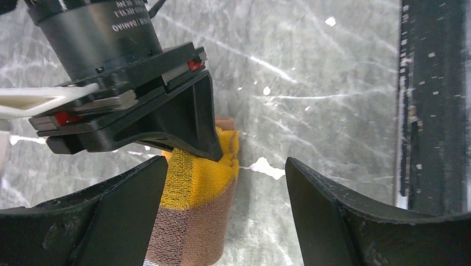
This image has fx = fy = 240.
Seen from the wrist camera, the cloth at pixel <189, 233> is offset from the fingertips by 0.027 metres to the left.
